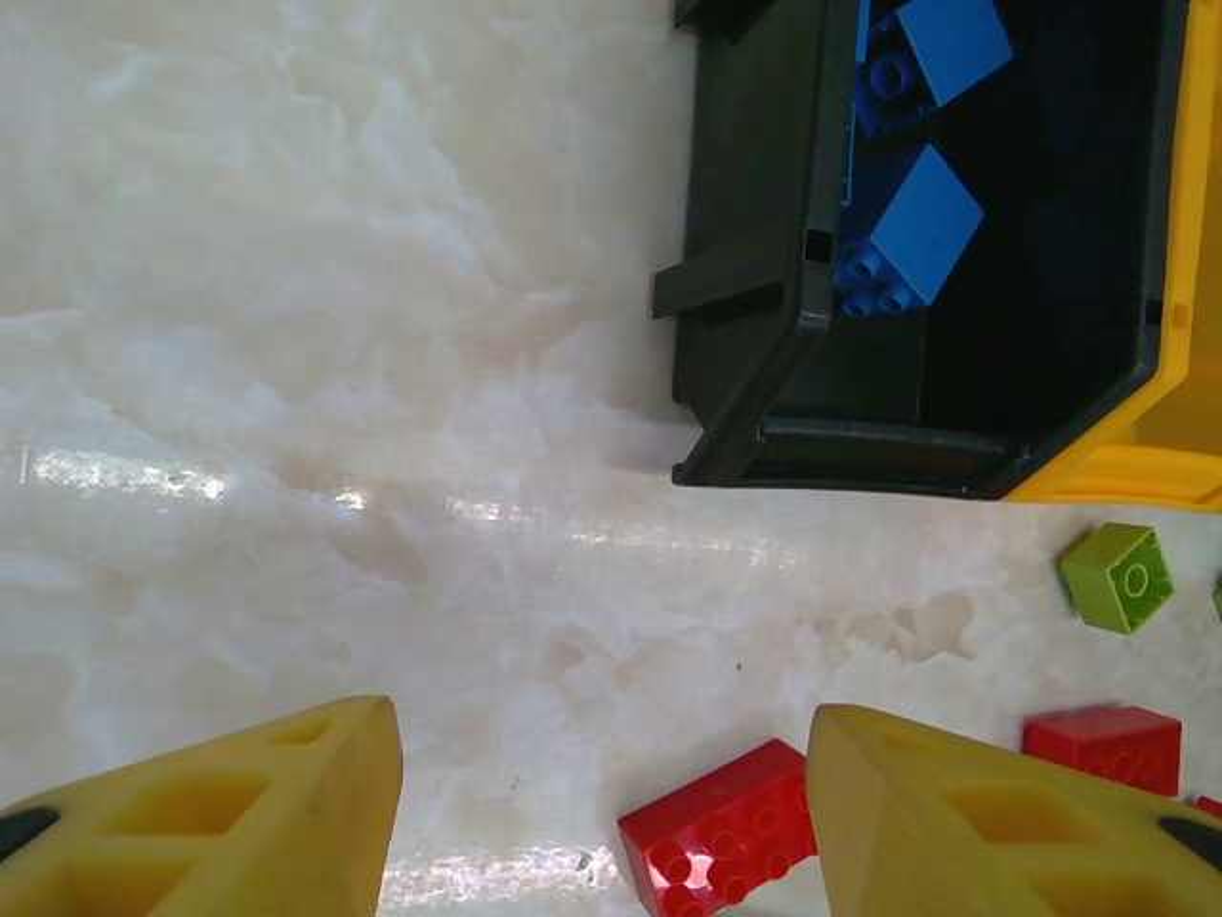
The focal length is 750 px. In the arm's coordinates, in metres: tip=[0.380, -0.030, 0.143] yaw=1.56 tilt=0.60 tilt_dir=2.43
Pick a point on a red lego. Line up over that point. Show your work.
Red lego: at (728, 831)
Going straight down, the gripper lands at: (419, 582)
Gap right in the image ≈ 0.091 m
Gap up in the image ≈ -0.079 m
Image right, in the arm's axes = (cos(yaw), sin(yaw)) = (cos(1.56), sin(1.56)) = (0.011, 1.000)
Image up, in the arm's axes = (-sin(yaw), cos(yaw)) = (-1.000, 0.011)
Move = gap right * image right + gap up * image up = 0.091 * (0.011, 1.000) + (-0.079) * (-1.000, 0.011) = (0.080, 0.090) m
New position = tip + move = (0.380, -0.030) + (0.080, 0.090) = (0.460, 0.060) m
Distance to move = sqrt(0.080^2 + 0.090^2) = 0.120 m
Lined up before moving (within 0.02 m)? 0.120 >= 0.02, so no
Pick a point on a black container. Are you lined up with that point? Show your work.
Black container: at (951, 400)
Going straight down, the gripper lands at: (419, 582)
Gap right in the image ≈ 0.176 m
Gap up in the image ≈ 0.057 m
Image right, in the arm's axes = (cos(yaw), sin(yaw)) = (cos(1.56), sin(1.56)) = (0.011, 1.000)
Image up, in the arm's axes = (-sin(yaw), cos(yaw)) = (-1.000, 0.011)
Move = gap right * image right + gap up * image up = 0.176 * (0.011, 1.000) + 0.057 * (-1.000, 0.011) = (-0.055, 0.177) m
New position = tip + move = (0.380, -0.030) + (-0.055, 0.177) = (0.325, 0.147) m
Distance to move = sqrt((-0.055)^2 + 0.177^2) = 0.185 m
Lined up (within 0.02 m)? 0.185 >= 0.02, so no
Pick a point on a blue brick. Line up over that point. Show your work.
Blue brick: at (909, 224)
Going straight down, the gripper lands at: (419, 582)
Gap right in the image ≈ 0.138 m
Gap up in the image ≈ 0.106 m
Image right, in the arm's axes = (cos(yaw), sin(yaw)) = (cos(1.56), sin(1.56)) = (0.011, 1.000)
Image up, in the arm's axes = (-sin(yaw), cos(yaw)) = (-1.000, 0.011)
Move = gap right * image right + gap up * image up = 0.138 * (0.011, 1.000) + 0.106 * (-1.000, 0.011) = (-0.104, 0.139) m
New position = tip + move = (0.380, -0.030) + (-0.104, 0.139) = (0.276, 0.109) m
Distance to move = sqrt((-0.104)^2 + 0.139^2) = 0.174 m
Lined up before moving (within 0.02 m)? 0.174 >= 0.02, so no
